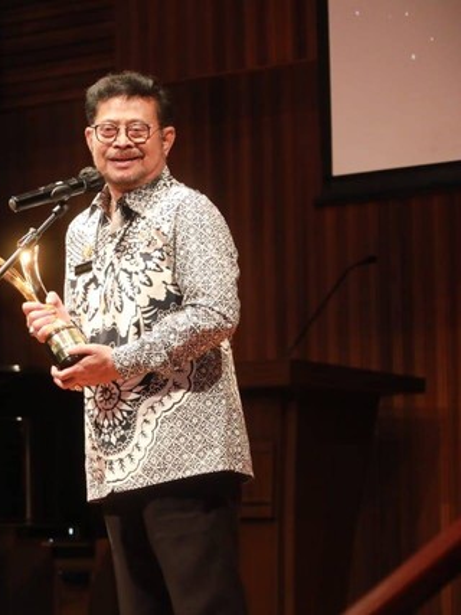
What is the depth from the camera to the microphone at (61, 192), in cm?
597.3
